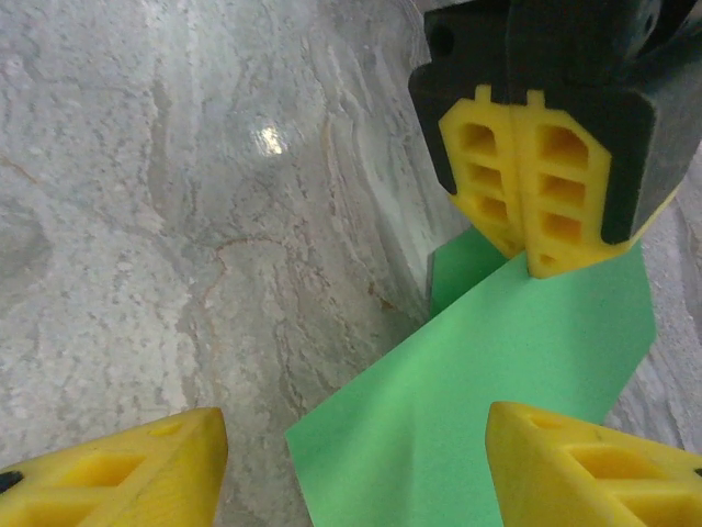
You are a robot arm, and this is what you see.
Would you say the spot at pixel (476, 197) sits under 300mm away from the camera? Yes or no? yes
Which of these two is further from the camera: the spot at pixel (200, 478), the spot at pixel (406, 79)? The spot at pixel (406, 79), by depth.
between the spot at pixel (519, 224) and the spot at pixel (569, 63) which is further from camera The spot at pixel (519, 224) is further away.
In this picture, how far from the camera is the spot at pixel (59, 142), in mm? Roughly 117mm from the viewpoint.
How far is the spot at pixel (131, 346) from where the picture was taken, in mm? Its depth is about 109mm.
